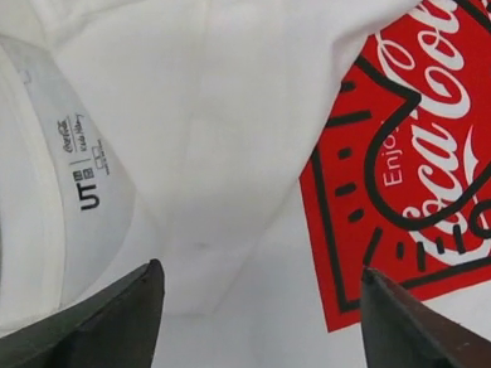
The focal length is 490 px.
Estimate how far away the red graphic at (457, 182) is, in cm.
33.6
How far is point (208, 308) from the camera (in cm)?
28.3
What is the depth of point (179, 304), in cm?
27.6
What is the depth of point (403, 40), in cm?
32.0
